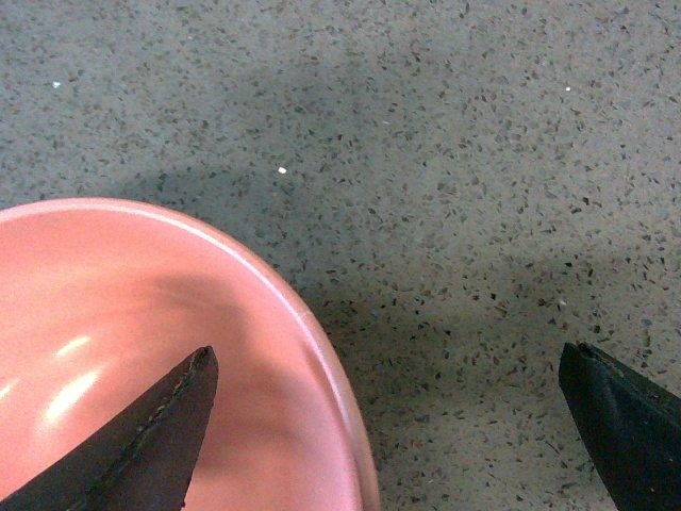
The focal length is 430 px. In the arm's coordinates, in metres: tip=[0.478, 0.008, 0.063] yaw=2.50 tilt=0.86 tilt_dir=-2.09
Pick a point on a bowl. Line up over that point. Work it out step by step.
Bowl: at (117, 286)
Spot straight below the gripper: (380, 367)
Offset right in the image ≈ -0.072 m
Offset up in the image ≈ 0.020 m
Image right, in the arm's axes = (cos(yaw), sin(yaw)) = (cos(2.50), sin(2.50)) = (-0.801, 0.598)
Image up, in the arm's axes = (-sin(yaw), cos(yaw)) = (-0.598, -0.801)
Move = offset right × image right + offset up × image up = -0.072 × (-0.801, 0.598) + 0.020 × (-0.598, -0.801) = (0.046, -0.059) m
Goal = tip + move = (0.478, 0.008) + (0.046, -0.059) = (0.524, -0.051) m
Length of the move = √(0.046² + (-0.059)²) = 0.075 m
Already lined up (within 0.02 m)? 0.075 ≥ 0.02, so no
